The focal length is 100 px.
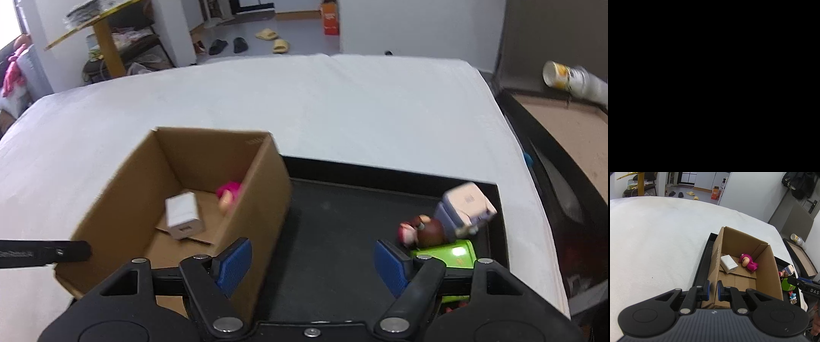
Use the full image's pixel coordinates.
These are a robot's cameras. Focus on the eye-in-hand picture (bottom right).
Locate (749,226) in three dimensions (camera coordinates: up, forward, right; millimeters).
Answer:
(192, 521, 207)

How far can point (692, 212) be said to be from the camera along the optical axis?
1.491 ft

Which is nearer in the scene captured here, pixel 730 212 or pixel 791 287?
pixel 791 287

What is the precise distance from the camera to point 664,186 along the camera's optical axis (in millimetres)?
1244

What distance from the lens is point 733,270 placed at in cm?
26.7

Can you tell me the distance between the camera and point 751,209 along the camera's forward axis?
141.6 centimetres

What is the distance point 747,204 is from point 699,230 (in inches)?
55.25

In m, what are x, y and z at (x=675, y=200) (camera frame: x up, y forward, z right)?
(0.391, 0.525, -0.254)

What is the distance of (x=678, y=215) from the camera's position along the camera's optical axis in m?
0.411

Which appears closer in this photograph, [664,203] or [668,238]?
[668,238]

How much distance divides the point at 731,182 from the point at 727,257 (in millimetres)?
1453

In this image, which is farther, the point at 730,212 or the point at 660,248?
the point at 730,212

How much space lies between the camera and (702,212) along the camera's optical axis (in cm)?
48.4

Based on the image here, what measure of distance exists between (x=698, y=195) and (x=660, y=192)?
91.8 cm

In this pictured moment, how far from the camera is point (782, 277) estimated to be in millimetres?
326

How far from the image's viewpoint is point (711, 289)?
0.148 metres

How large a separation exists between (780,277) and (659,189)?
1966 mm

